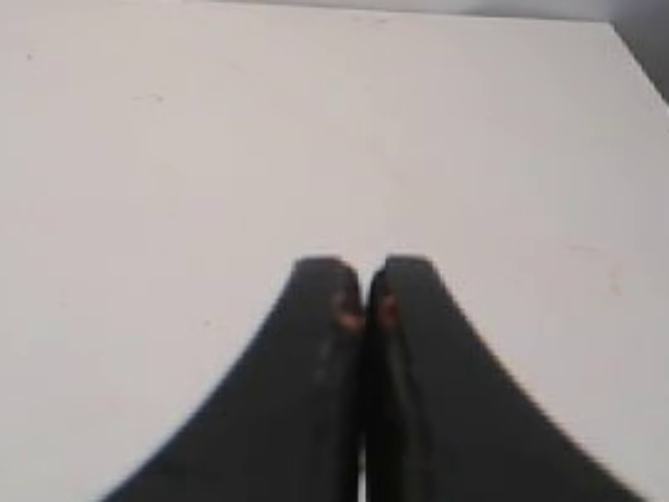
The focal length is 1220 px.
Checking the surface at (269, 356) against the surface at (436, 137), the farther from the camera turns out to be the surface at (436, 137).
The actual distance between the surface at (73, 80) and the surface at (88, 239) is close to 14 centimeters.
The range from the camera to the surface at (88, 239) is 50 centimeters.
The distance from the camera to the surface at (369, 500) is 11 centimeters.
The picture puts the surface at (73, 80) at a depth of 62 centimeters.
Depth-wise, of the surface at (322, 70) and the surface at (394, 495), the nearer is the surface at (394, 495).
